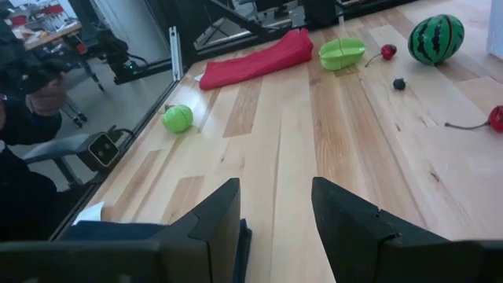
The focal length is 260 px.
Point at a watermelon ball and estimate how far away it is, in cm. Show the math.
Position in the image: (437, 35)
Endpoints: (420, 22), (452, 55)
Apparent span = √((452 - 420)² + (55 - 22)²) = 46 px
True span ≈ 6.0 cm
Depth = focal length × true span / apparent span = 260 × 6.0 / 46 = 33.9 cm
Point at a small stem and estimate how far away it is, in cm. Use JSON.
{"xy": [486, 124], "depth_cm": 25.2}
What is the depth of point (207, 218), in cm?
6.9
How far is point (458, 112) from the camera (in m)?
0.276
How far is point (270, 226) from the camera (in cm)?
23.8
